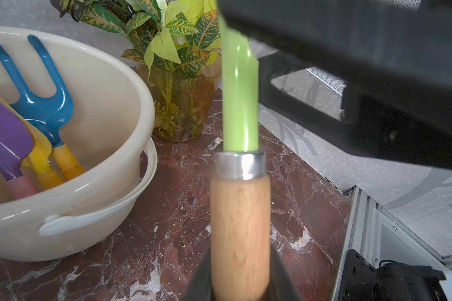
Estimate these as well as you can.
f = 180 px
The yellow shovel at x=35, y=161 is located 27cm from the end effector's fingertips.
